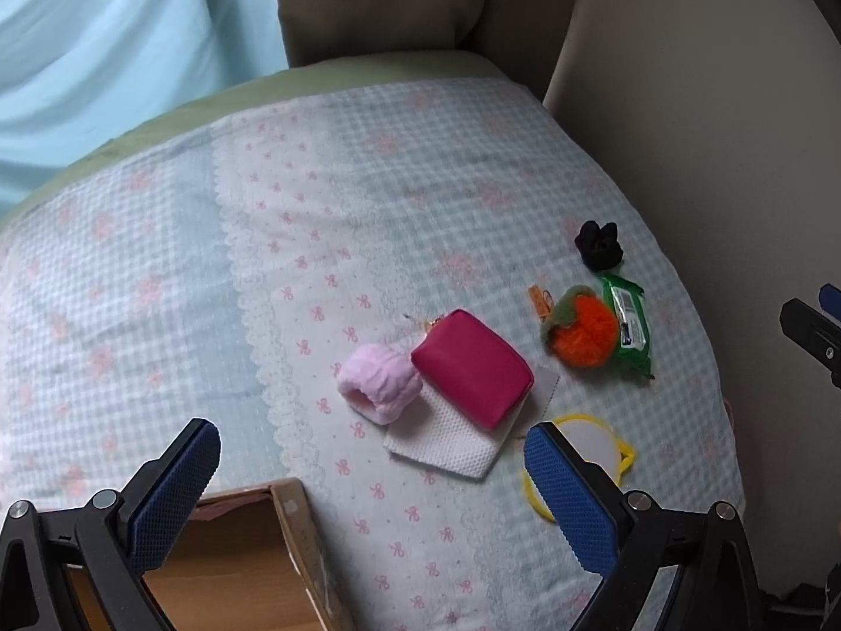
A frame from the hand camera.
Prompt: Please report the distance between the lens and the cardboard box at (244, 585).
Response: 26.4 cm.

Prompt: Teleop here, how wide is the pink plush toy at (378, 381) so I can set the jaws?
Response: 6.4 cm.

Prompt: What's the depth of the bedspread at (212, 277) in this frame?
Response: 38.1 cm.

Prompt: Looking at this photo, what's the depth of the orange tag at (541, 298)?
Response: 36.9 cm.

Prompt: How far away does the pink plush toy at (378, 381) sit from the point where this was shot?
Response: 28.4 cm.

